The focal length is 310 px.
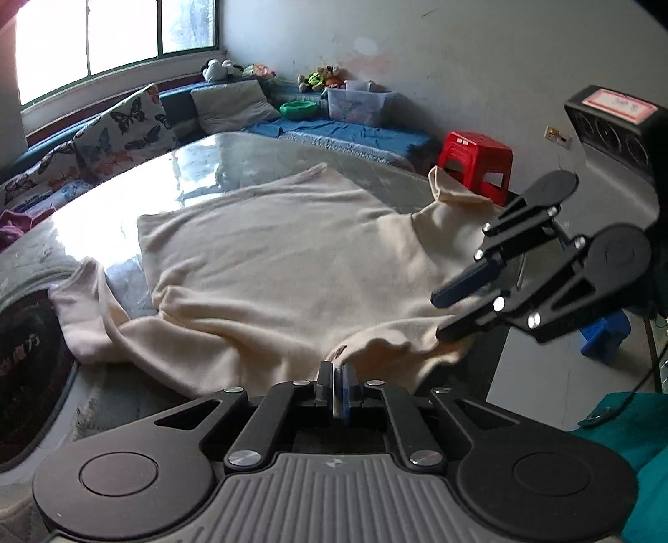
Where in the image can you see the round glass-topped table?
(200, 163)

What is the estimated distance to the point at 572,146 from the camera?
1.313 metres

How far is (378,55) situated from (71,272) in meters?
2.249

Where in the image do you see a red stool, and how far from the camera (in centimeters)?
(476, 161), 125.3 centimeters

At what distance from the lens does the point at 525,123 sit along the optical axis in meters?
1.434

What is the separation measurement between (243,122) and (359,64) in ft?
3.095

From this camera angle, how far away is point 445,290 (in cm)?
21.4

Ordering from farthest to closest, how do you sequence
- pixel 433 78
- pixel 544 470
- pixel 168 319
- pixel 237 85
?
pixel 237 85 > pixel 433 78 > pixel 168 319 > pixel 544 470

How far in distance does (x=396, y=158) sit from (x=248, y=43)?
2084 mm

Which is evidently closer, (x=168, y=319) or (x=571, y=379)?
(x=168, y=319)

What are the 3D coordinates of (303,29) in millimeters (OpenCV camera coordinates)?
(-238, -2098, 1789)

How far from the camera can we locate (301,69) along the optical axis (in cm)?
205.1

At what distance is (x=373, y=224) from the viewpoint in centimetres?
33.8

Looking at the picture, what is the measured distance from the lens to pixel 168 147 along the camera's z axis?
1561 millimetres

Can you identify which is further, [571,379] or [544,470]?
[571,379]

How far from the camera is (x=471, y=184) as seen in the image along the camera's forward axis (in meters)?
1.345

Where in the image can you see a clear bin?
[355,104]

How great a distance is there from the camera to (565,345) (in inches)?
40.79

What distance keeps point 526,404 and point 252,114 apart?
7.512 feet

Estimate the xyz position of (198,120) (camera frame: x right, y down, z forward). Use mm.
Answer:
(-944, -1210, 1767)
